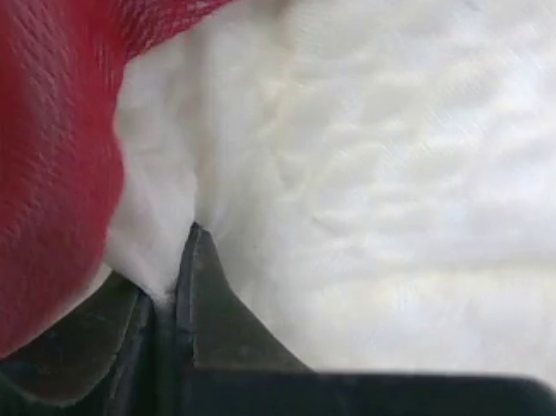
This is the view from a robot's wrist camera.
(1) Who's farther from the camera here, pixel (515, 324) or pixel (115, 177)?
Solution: pixel (515, 324)
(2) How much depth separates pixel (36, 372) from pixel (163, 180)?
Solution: 52 millimeters
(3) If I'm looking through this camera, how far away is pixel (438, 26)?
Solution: 123 millimeters
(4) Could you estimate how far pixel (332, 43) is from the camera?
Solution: 125 millimeters
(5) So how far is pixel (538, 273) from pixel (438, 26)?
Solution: 54 millimeters
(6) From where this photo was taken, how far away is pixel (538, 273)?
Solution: 142 millimeters
